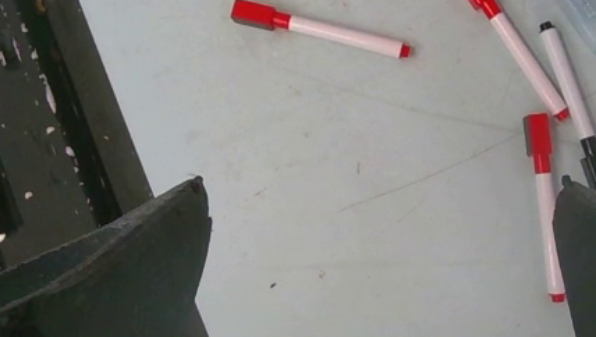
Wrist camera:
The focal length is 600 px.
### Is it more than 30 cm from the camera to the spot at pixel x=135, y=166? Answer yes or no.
yes

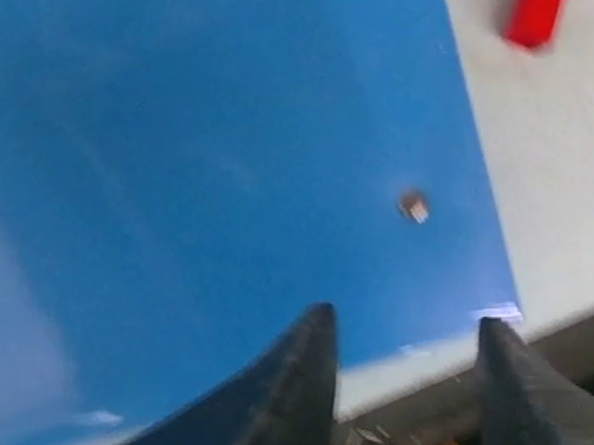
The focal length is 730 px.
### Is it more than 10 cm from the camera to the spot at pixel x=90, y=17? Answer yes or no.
yes

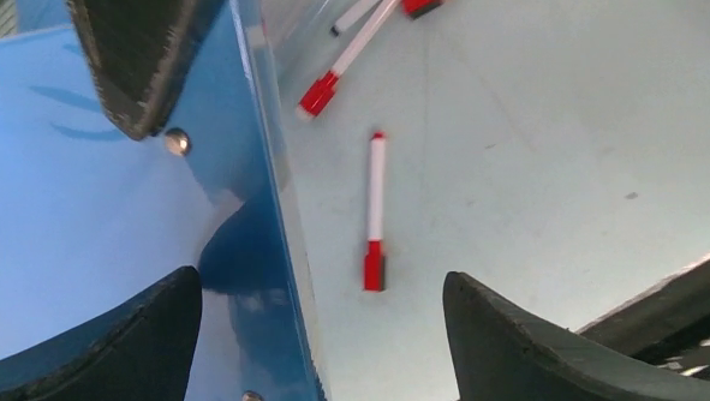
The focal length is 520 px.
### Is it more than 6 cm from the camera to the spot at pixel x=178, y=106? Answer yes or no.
yes

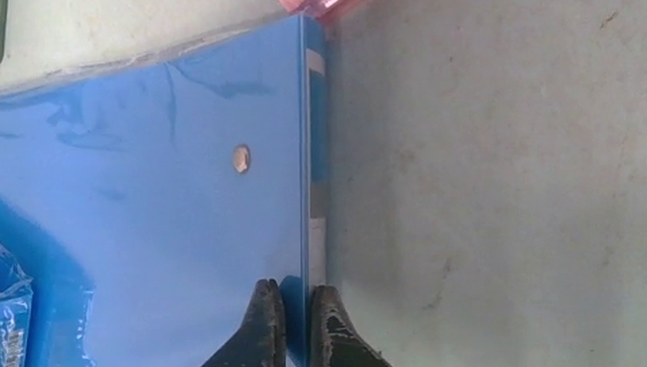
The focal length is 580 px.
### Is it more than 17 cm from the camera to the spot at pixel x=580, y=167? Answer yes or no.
no

